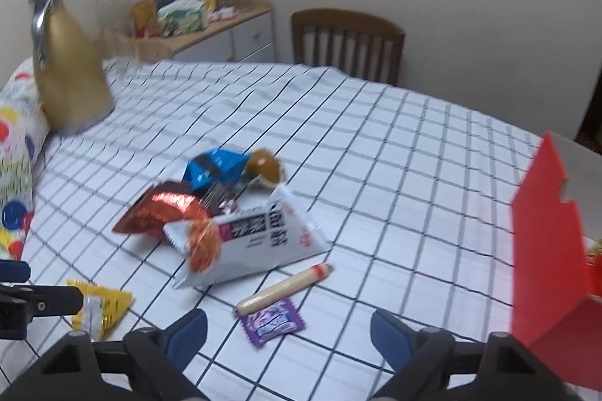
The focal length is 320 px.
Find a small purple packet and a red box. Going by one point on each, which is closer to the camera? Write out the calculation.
Small purple packet: pixel (281, 318), depth ≈ 23.3 cm
Red box: pixel (560, 323), depth ≈ 14.2 cm
Depths: 14.2 < 23.3
Answer: red box
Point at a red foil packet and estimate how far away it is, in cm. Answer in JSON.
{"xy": [168, 201], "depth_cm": 26.4}
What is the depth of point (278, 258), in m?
0.263
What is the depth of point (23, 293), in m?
0.129
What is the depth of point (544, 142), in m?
0.232
